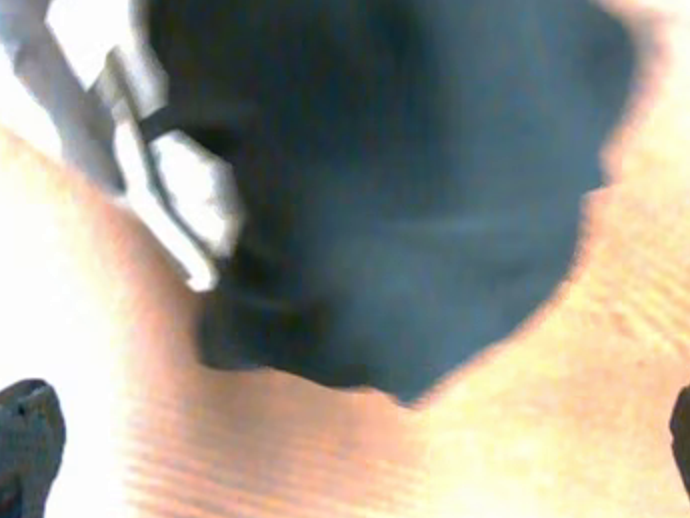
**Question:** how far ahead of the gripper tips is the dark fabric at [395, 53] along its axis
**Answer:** approximately 11.2 cm

